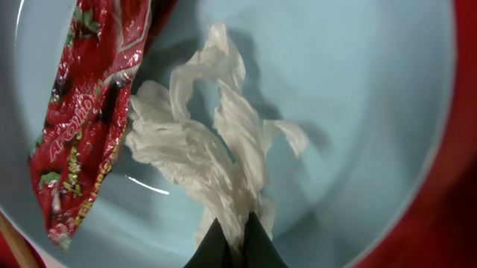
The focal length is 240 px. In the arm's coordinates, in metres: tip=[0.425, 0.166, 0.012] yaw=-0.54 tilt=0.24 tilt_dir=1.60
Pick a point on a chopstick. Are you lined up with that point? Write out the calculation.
Chopstick: at (13, 238)
Spot straight below the gripper: (240, 201)
Error right in the picture ~ -0.129 m
Error up in the picture ~ -0.034 m
Picture right, in the arm's axes = (cos(yaw), sin(yaw)) = (cos(-0.54), sin(-0.54)) = (0.858, -0.514)
Picture up, in the arm's axes = (-sin(yaw), cos(yaw)) = (0.514, 0.858)
Move = error right * picture right + error up * picture up = -0.129 * (0.858, -0.514) + (-0.034) * (0.514, 0.858) = (-0.128, 0.037) m
New position = tip + move = (0.425, 0.166) + (-0.128, 0.037) = (0.297, 0.203) m
Distance to move = sqrt((-0.128)**2 + 0.037**2) = 0.133 m
Lined up (within 0.02 m)? 0.133 >= 0.02, so no
